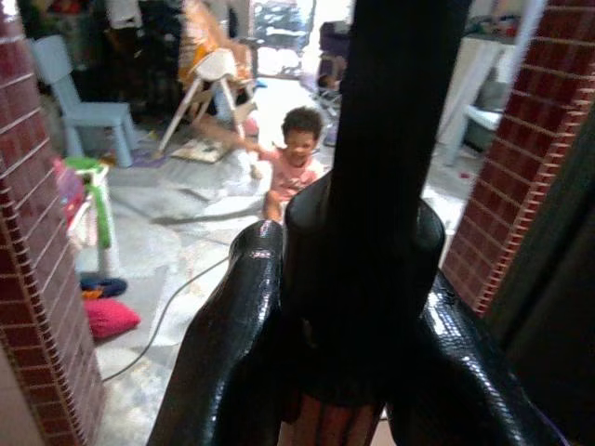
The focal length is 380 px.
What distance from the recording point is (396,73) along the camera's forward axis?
0.054 m

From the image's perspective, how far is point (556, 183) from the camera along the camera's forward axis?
2.374 feet

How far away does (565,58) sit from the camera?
68.8 centimetres

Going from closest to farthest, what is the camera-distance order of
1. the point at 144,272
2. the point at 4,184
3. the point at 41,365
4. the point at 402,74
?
the point at 402,74
the point at 4,184
the point at 41,365
the point at 144,272

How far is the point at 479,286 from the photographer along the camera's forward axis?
2.883 feet

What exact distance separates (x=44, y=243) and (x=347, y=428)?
2.275 feet

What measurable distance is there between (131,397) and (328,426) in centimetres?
106.3

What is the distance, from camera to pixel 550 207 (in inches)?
29.48

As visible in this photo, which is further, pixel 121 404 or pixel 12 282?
pixel 121 404

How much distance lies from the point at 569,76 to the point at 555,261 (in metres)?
0.383

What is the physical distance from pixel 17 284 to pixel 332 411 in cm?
65.2

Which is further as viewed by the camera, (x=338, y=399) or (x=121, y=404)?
(x=121, y=404)

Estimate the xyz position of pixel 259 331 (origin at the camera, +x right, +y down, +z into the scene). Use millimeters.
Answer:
(-7, 18, 60)

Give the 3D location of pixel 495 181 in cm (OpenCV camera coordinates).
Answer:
(43.3, -8.8, 84.0)

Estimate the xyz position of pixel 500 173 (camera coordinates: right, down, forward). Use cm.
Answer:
(43.8, -10.5, 82.6)

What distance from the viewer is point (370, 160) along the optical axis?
0.190ft

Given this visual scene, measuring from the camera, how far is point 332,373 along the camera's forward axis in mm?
64

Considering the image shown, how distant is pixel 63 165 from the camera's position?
918 millimetres

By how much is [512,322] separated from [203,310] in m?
1.029

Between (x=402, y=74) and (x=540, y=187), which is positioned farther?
(x=540, y=187)

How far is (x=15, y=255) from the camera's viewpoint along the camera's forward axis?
53.5 cm

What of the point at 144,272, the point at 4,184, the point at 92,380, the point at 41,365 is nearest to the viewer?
the point at 4,184

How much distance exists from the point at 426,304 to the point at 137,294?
1.329m
